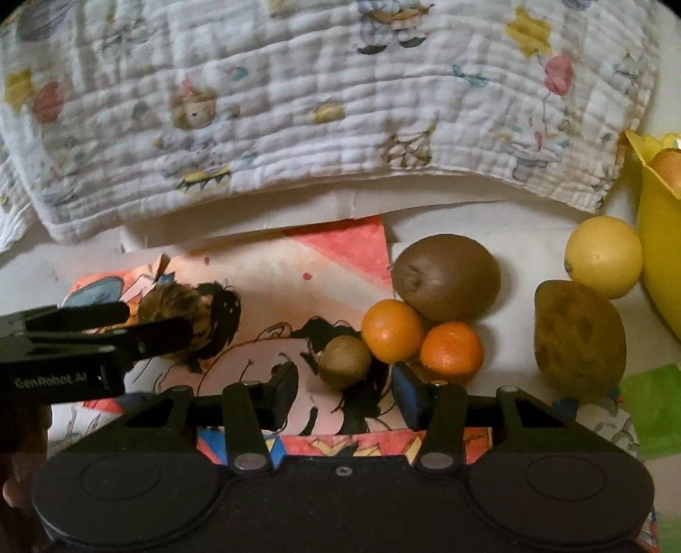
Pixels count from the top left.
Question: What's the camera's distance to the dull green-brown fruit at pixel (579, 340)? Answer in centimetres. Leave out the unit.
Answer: 11.3

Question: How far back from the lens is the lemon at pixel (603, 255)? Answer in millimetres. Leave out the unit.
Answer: 149

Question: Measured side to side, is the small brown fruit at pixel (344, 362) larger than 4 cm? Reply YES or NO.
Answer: NO

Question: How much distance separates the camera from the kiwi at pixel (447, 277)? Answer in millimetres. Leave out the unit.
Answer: 158

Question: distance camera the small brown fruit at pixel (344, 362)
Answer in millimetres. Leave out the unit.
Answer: 157

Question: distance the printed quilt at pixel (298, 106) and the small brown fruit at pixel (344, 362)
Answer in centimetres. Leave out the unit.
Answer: 14.0

